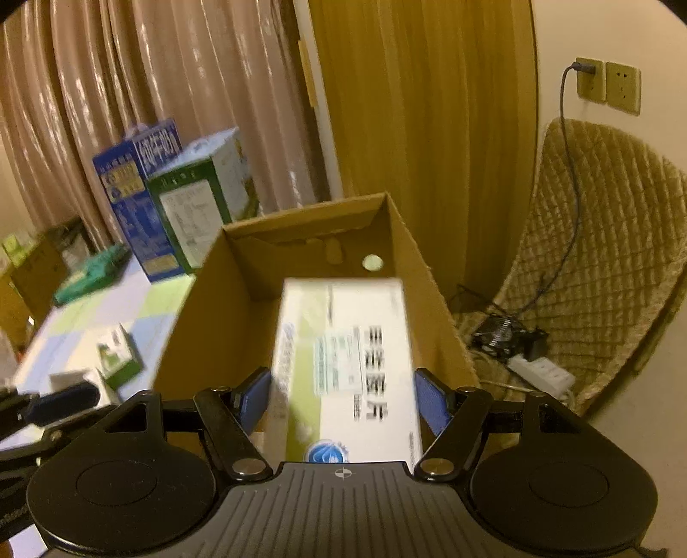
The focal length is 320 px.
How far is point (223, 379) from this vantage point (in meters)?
0.32

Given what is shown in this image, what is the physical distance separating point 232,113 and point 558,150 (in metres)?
1.26

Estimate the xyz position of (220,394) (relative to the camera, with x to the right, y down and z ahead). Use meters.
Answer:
(-0.039, 0.031, 0.095)

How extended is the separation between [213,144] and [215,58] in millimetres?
953

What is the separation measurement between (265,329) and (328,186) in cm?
118.4

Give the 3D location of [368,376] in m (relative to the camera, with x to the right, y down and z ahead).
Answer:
(0.011, 0.033, 0.134)

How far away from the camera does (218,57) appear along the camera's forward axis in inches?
40.17

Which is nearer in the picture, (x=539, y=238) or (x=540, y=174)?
(x=540, y=174)

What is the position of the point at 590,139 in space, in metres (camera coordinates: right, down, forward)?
(0.458, -0.292, 0.404)

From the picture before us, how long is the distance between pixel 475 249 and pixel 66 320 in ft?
3.41

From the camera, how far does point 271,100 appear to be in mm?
1169

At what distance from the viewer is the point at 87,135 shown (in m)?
1.06

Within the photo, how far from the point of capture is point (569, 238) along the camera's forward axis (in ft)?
1.74

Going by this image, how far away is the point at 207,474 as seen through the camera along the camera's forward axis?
0.05m

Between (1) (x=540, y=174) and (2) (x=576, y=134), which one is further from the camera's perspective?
(1) (x=540, y=174)

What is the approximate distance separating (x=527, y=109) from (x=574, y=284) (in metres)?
0.42

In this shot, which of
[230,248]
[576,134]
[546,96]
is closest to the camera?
[230,248]

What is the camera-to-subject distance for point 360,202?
37.1cm

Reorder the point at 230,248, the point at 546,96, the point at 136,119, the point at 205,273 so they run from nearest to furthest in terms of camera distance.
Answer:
the point at 205,273
the point at 230,248
the point at 546,96
the point at 136,119

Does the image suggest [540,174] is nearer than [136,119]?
Yes

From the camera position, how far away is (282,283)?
43.8cm

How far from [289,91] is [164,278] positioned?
1.03 metres

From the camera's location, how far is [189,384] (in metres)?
0.25
